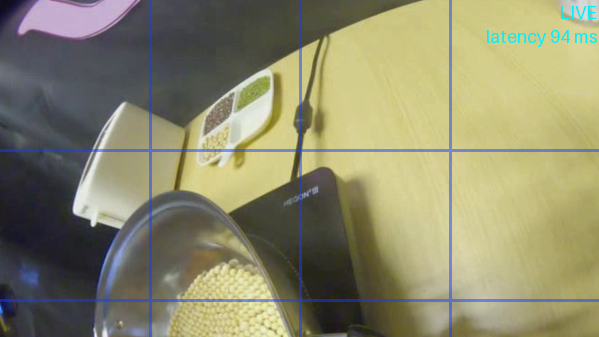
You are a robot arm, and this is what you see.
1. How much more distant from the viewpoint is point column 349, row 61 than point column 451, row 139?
0.145 m
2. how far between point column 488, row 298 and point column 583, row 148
0.162 m
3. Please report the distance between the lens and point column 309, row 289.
0.185 m
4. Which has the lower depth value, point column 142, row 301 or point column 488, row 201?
point column 488, row 201
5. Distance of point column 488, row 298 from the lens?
0.150 m
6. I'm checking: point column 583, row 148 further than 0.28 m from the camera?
no
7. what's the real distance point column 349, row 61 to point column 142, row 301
0.406 m
